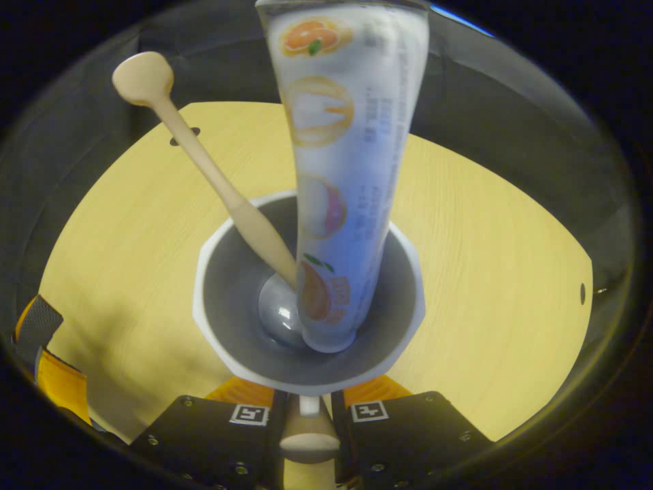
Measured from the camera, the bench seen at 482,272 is 8.8 in away.
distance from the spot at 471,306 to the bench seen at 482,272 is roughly 2.1 in
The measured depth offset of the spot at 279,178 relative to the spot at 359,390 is 7.4 in.
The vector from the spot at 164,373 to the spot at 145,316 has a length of 3.0 in.
